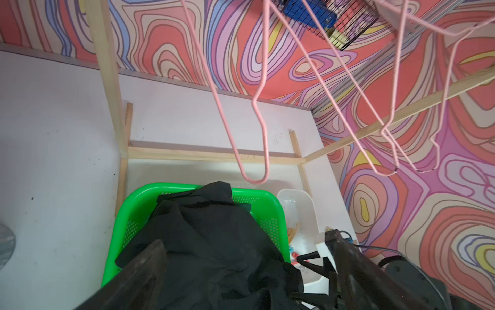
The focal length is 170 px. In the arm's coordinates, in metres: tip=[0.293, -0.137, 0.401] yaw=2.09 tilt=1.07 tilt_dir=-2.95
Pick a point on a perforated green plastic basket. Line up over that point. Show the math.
Perforated green plastic basket: pixel (125, 214)
Where the gripper would land: (173, 254)
Gap right in the image ≈ -0.085 m
Gap up in the image ≈ 0.058 m
Image right, in the arm's axes = (cos(yaw), sin(yaw)) = (cos(2.09), sin(2.09)) = (-0.496, 0.868)
Image up, in the arm's axes = (-sin(yaw), cos(yaw)) = (-0.868, -0.496)
Move = gap right · image right + gap up · image up = -0.085 · (-0.496, 0.868) + 0.058 · (-0.868, -0.496) = (-0.008, -0.103) m
Target = tip + move = (0.293, -0.137) + (-0.008, -0.103) = (0.285, -0.240) m
Distance to move = √((-0.008)² + (-0.103)²) = 0.103 m
Lined up already (within 0.02 m)? 0.103 ≥ 0.02, so no
